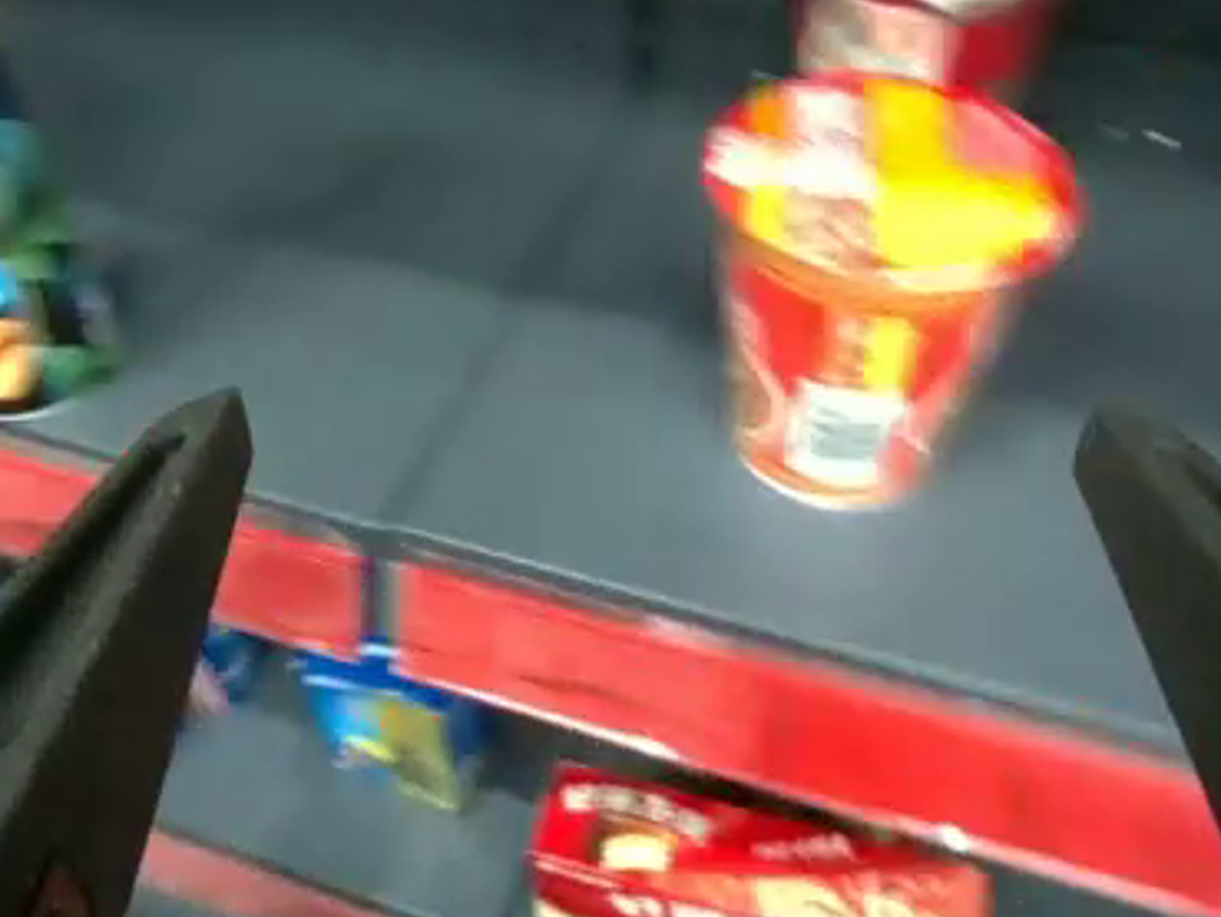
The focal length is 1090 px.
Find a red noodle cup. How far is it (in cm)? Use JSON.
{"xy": [868, 167], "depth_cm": 29.0}
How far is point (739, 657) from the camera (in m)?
0.315
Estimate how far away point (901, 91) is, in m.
0.311
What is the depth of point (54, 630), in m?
0.086
